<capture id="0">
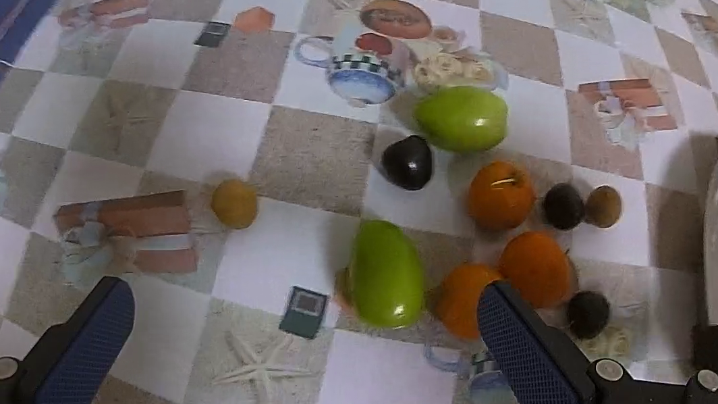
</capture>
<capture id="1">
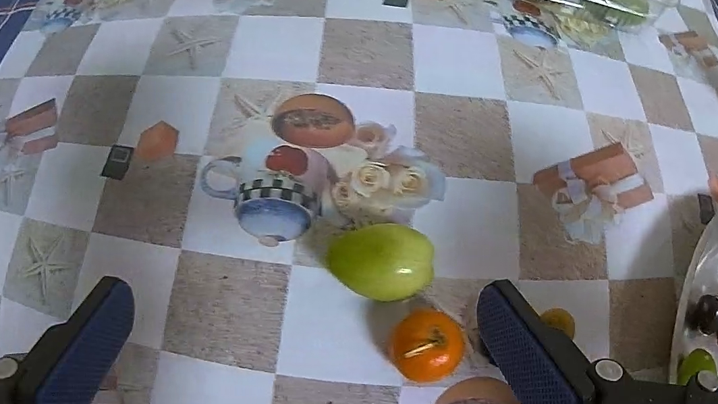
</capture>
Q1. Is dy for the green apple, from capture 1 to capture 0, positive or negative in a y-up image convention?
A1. positive

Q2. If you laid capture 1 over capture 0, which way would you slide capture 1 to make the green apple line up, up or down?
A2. up

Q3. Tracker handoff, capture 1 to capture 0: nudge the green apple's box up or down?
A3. up

